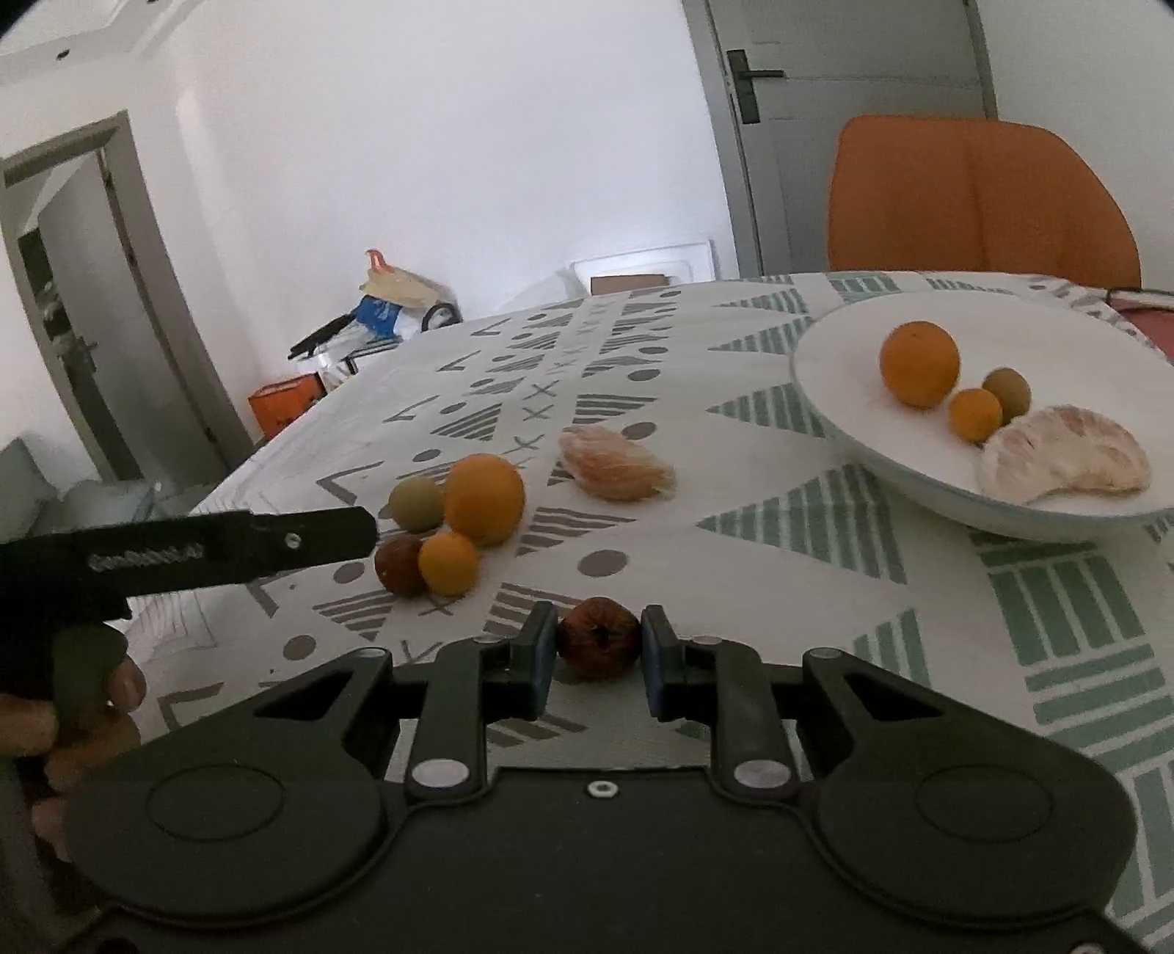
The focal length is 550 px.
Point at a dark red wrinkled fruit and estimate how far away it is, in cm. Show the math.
Pixel: (599, 637)
Edge pixels: (596, 596), (600, 680)
Size in the image = √((600 - 596)² + (680 - 596)²) = 84 px
True size ≈ 2.1 cm
Depth = focal length × true size / size in the image = 550 × 2.1 / 84 = 13.8 cm
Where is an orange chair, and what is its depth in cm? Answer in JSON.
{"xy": [976, 198], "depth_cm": 53.4}
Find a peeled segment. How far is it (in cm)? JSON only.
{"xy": [1065, 455], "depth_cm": 15.6}
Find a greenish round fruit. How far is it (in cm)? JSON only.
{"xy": [417, 505], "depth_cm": 24.4}
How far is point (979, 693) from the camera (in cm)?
11.9
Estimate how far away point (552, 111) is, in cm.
139.3
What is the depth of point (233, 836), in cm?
3.8
